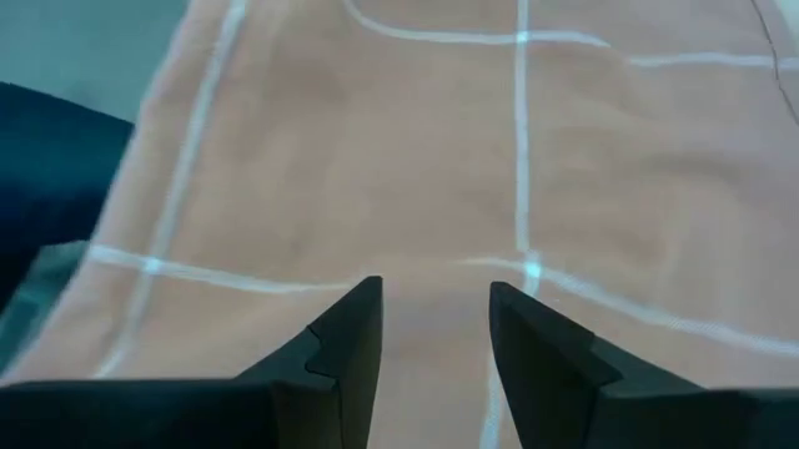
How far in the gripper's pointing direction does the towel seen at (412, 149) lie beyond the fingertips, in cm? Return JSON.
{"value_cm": 14.2}
